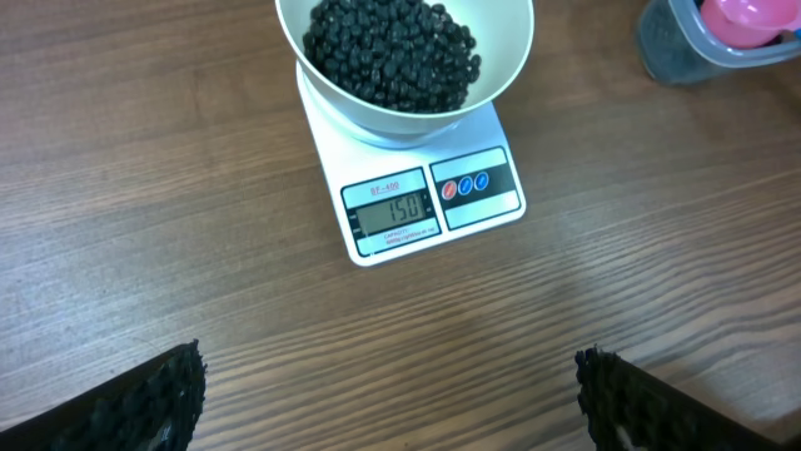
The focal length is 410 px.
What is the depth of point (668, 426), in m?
0.069
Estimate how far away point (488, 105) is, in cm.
34.1
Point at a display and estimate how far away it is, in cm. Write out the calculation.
Location: (382, 217)
Edge pixels: (359, 223), (421, 205)
Span in pixels = sqrt((421 - 359)^2 + (223 - 205)^2) = 65 px
Real span: about 5.0 cm
Distance = focal length * real span / span in pixels = 410 * 5.0 / 65 = 31.5 cm
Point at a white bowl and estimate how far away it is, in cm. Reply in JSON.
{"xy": [498, 19], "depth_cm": 30.0}
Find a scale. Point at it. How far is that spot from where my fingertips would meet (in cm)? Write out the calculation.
Where the fingertips would meet: pixel (398, 370), depth: about 9.5 cm
Scale: pixel (427, 189), depth: about 31.9 cm
Forward = object depth - fingertip depth = 31.9 - 9.5 = 22.4 cm
Right of the fingertips: about 2.0 cm
Down from the fingertips: about -6.2 cm
Straight-line distance = sqrt(forward^2 + right^2 + down^2) = sqrt(22.4^2 + 2.0^2 + (-6.2)^2) = 23.3 cm
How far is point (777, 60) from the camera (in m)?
0.356
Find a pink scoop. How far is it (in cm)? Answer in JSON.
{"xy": [746, 23], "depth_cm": 35.7}
